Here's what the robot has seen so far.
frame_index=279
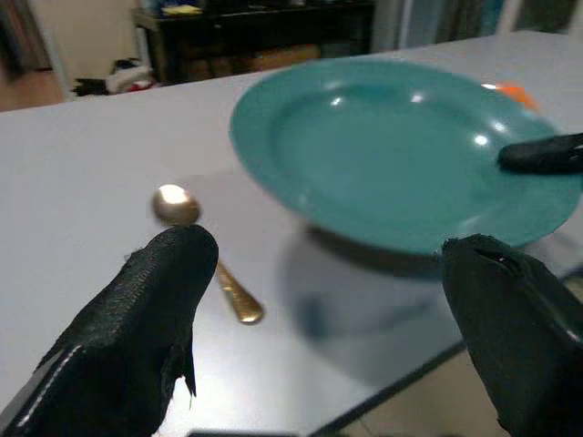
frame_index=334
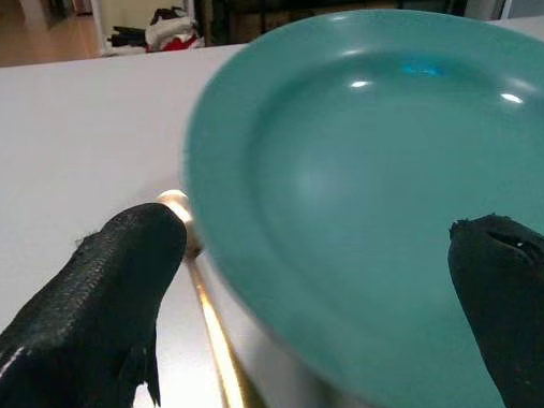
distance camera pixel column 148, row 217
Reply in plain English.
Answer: Depth: 3.6 inches.
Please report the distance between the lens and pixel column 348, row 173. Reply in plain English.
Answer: Somewhere near 7.4 inches.
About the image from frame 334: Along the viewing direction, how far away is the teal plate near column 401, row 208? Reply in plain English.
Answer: Around 6.9 inches.
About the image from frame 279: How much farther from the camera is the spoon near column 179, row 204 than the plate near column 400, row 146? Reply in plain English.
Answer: Roughly 2.8 inches farther from the camera.
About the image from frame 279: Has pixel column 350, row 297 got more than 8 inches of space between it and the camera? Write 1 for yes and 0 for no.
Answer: 1
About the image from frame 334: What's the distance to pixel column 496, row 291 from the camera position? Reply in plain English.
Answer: 3.2 inches, roughly.
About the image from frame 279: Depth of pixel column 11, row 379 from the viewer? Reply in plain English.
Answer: Depth: 8.3 inches.
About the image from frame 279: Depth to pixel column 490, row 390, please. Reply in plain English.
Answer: About 3.1 inches.
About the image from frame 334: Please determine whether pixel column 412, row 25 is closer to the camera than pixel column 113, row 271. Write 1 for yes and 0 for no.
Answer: 0
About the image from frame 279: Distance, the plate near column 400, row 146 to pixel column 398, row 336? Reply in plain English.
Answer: The distance is about 4.9 inches.
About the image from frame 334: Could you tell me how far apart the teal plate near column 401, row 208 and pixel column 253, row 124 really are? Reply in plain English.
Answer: I'd say 2.8 inches.
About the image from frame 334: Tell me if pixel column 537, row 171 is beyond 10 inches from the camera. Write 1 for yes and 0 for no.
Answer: 0
